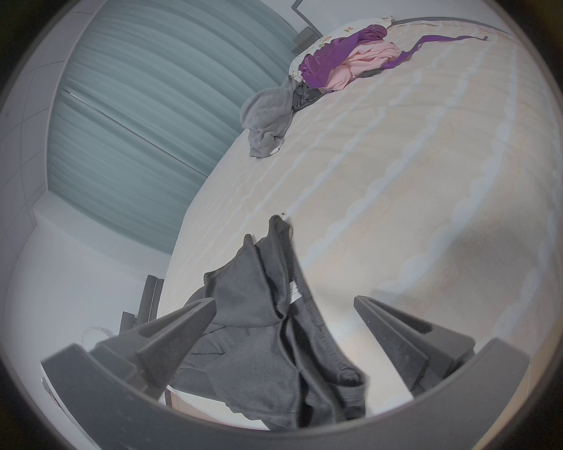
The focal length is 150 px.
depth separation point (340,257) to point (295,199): 8 cm
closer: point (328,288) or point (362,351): point (362,351)
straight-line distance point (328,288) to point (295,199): 13 cm
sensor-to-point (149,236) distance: 186 cm
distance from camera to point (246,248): 23 cm
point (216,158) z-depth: 144 cm
